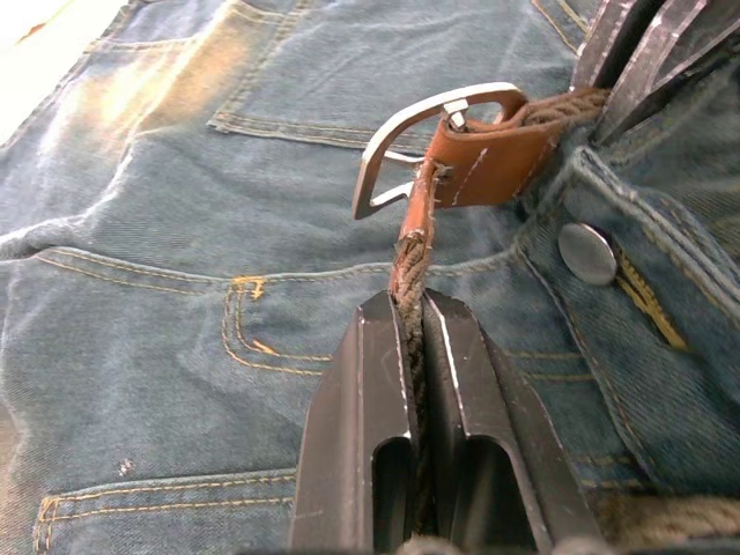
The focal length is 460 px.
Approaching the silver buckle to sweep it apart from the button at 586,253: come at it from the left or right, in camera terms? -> right
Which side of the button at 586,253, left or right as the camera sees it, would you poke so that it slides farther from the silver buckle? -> left
